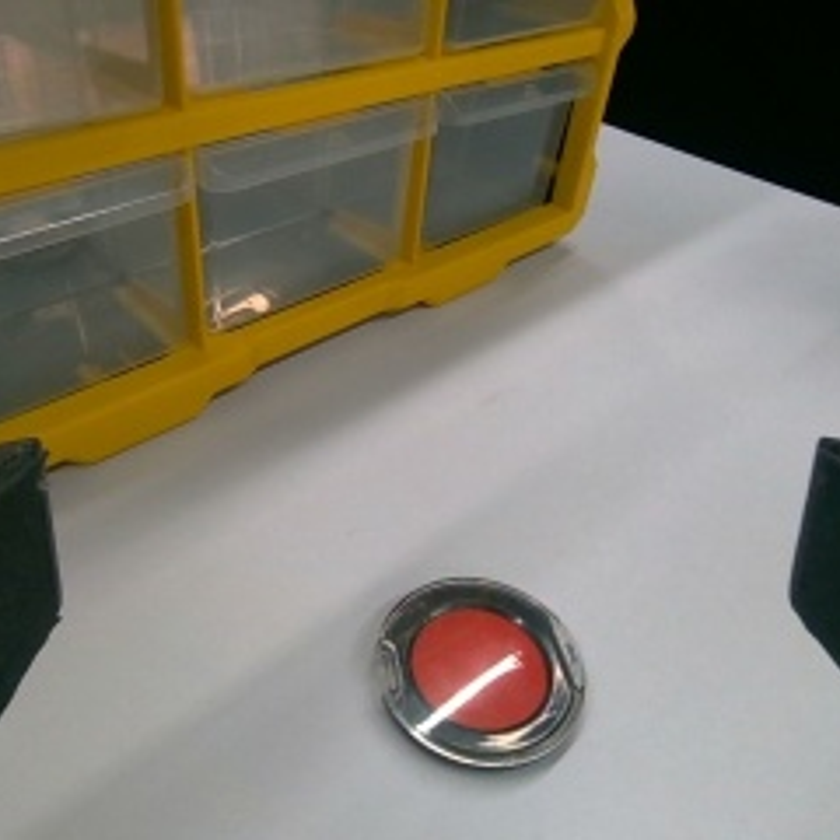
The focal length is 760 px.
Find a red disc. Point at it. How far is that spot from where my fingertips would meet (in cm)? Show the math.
Where the fingertips would meet: at (408, 470), depth ≈ 11.4 cm
Red disc: at (481, 670), depth ≈ 22.5 cm
Forward = object depth - fingertip depth = 22.5 - 11.4 = 11.1 cm
Right of the fingertips ≈ 3.1 cm
Down from the fingertips ≈ 6.7 cm
Total distance = √(forward² + right² + down²) = √(11.1² + 3.1² + 6.7²) = 13.3 cm
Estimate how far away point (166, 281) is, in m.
0.28
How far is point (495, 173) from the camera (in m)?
0.39
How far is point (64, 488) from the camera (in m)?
0.28
